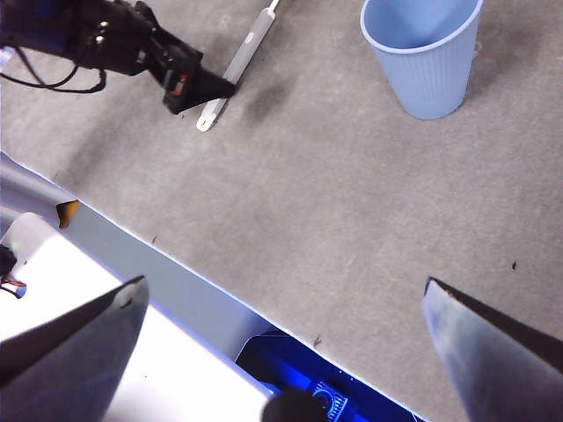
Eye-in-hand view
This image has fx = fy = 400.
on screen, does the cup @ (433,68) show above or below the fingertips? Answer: above
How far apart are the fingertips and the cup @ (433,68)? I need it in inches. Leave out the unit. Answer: 8.7
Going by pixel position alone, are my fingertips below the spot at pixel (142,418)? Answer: no
